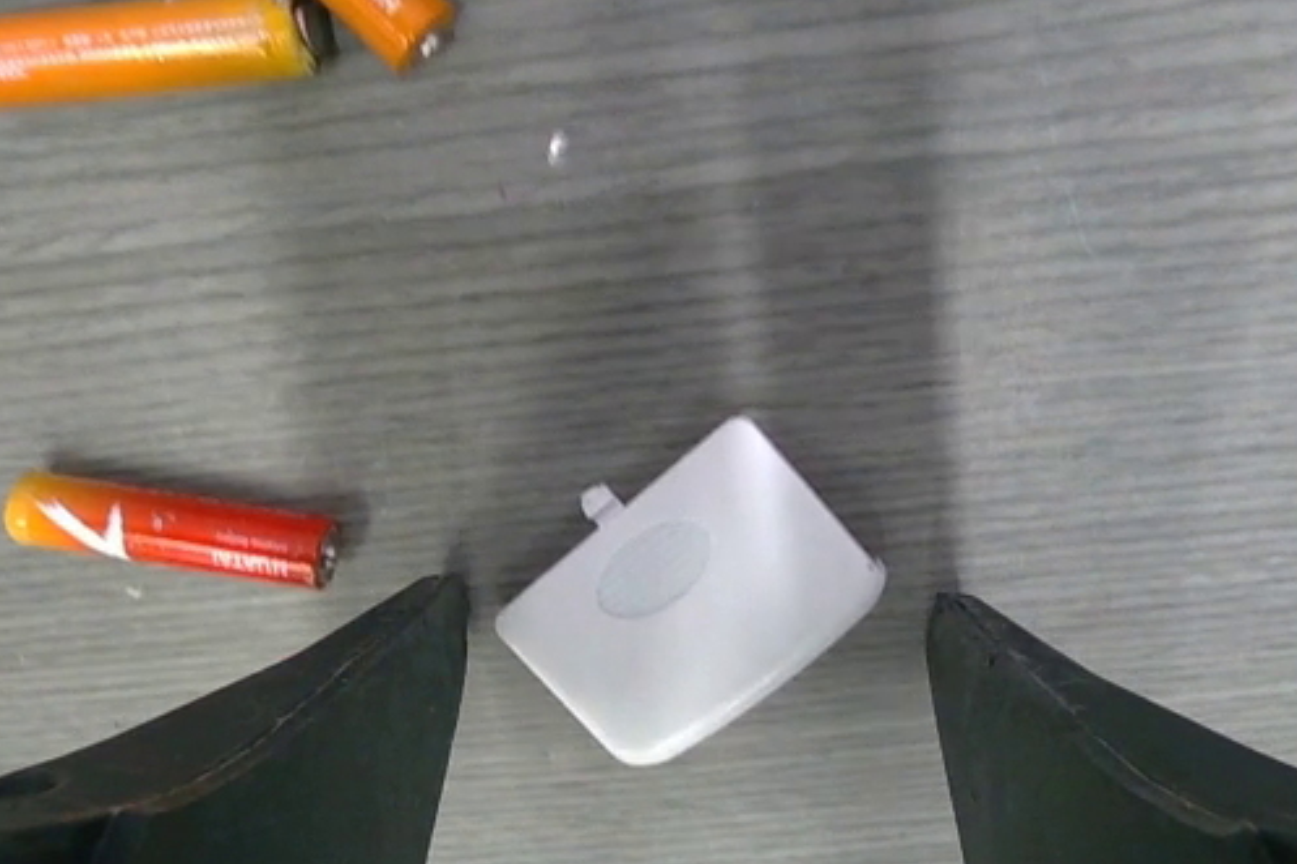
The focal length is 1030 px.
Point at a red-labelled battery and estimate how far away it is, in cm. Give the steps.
Pixel: (58, 512)
Endpoints: (6, 504), (336, 555)
Size in the image = sqrt((336 - 6)^2 + (555 - 504)^2) = 334 px
Real size ≈ 4.4 cm
Distance = focal length * real size / size in the image = 1030 * 4.4 / 334 = 13.6 cm
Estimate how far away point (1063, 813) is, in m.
0.093
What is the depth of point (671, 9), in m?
0.123
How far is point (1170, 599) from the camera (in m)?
0.150
